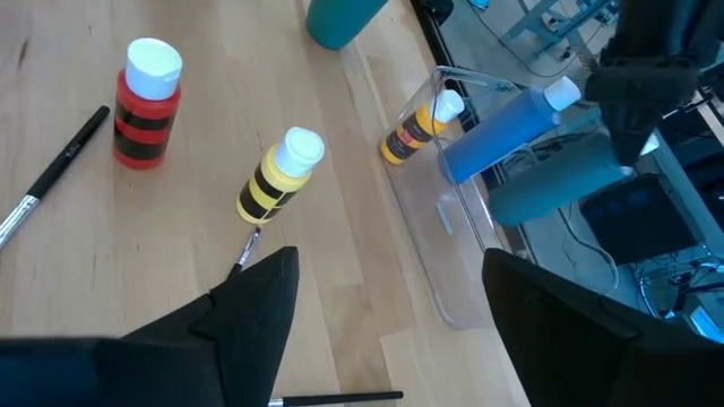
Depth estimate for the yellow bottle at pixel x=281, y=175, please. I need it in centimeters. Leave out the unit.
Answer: 24.3
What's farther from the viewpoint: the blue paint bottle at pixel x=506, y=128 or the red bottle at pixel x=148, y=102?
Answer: blue paint bottle
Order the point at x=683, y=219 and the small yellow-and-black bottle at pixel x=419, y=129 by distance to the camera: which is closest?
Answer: small yellow-and-black bottle at pixel x=419, y=129
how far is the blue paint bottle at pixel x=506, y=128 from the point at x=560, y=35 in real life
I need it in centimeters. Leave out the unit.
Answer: 370.3
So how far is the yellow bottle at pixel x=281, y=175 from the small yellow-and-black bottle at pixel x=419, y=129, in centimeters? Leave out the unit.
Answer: 18.0
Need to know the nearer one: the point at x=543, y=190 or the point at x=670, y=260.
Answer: point at x=543, y=190
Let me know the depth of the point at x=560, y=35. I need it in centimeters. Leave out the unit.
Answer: 336.0
